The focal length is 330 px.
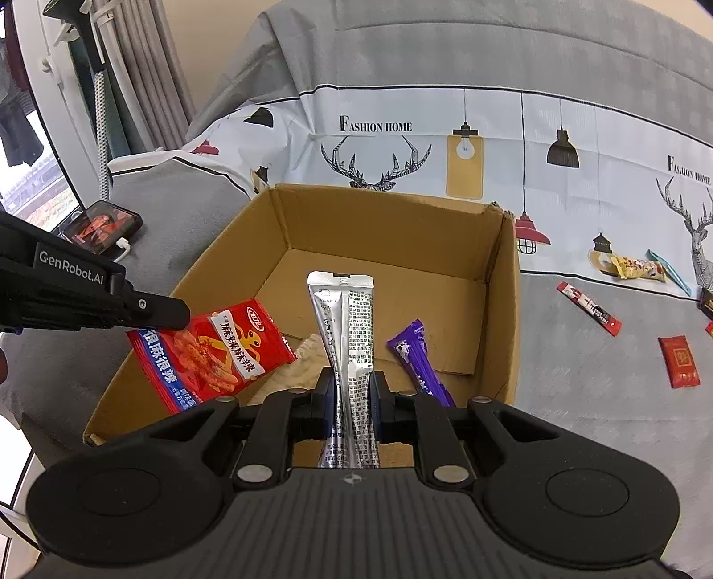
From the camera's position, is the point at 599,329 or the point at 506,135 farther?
the point at 506,135

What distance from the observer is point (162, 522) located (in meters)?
0.04

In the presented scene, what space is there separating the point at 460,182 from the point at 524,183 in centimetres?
10.5

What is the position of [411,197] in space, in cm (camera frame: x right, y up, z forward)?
(6.0, 10.5, 33.3)

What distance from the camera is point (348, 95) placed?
1.629 feet

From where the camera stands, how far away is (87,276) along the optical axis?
94 millimetres

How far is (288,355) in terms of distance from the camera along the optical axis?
275 millimetres

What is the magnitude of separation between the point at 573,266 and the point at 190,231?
1.667 ft

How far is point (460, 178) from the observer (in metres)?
0.49

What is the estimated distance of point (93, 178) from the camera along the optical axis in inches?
30.47

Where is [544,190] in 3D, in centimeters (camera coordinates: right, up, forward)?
(30.0, 17.0, 44.3)

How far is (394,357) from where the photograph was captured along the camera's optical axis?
322 millimetres

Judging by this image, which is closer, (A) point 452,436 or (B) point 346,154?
(A) point 452,436

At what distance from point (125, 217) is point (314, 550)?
15.54 inches

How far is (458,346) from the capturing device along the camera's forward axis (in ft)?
1.05

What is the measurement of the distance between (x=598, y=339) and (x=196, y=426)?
0.42 m

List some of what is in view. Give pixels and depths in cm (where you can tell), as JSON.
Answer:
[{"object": "yellow wrapped snack", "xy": [635, 267], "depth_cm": 35.0}, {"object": "red stick sachet", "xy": [588, 310], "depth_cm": 34.7}, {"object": "small red square packet", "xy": [680, 361]}, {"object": "pale crumpled wrapper", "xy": [303, 361], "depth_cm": 30.1}, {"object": "purple wrapped chocolate bar", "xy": [417, 361], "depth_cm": 28.8}, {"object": "open brown cardboard box", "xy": [392, 250], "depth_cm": 39.2}]

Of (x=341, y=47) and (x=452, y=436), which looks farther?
(x=341, y=47)
